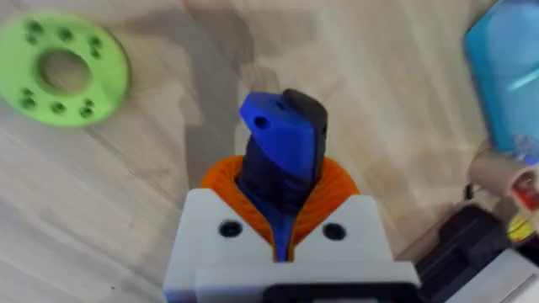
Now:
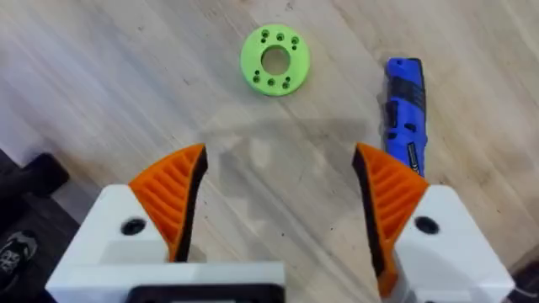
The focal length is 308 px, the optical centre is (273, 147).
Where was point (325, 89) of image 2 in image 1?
[161, 110]
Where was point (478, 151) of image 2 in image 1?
[353, 178]
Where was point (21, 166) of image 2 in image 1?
out of view
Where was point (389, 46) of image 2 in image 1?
[258, 51]
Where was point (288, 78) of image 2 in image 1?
[89, 102]
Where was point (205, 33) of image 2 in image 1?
out of view
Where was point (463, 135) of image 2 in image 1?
[340, 161]
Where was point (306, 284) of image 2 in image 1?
out of view
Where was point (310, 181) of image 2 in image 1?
[146, 226]
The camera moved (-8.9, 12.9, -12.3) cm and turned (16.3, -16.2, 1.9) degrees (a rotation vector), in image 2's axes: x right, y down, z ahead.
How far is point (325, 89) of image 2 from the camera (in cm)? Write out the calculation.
In image 1: (161, 110)
Lens distortion: small
Corrected for the turn = (161, 110) rotated by (-16.3, 16.2, -1.9) degrees = (253, 201)
Disparity in y = 201 - 89 = 112 px
Pixels from centre = 201 - 147 = 54 px
Depth = (focal length · move down - pixels from centre · move ahead) / disparity = (308 · 12.9 - 54 · (-12.3)) / 112 = (3973.2 - (-664.2)) / 112 = 4637.4 / 112 = 41.4 cm
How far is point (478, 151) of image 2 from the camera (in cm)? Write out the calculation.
In image 1: (353, 178)
Lens distortion: small
Corrected for the turn = (353, 178) rotated by (-16.3, 16.2, -1.9) degrees = (471, 278)
Disparity in y = 278 - 151 = 127 px
Pixels from centre = 278 - 147 = 131 px
Depth = (focal length · move down - pixels from centre · move ahead) / disparity = (308 · 12.9 - 131 · (-12.3)) / 127 = (3973.2 - (-1611.3)) / 127 = 5584.5 / 127 = 44.0 cm
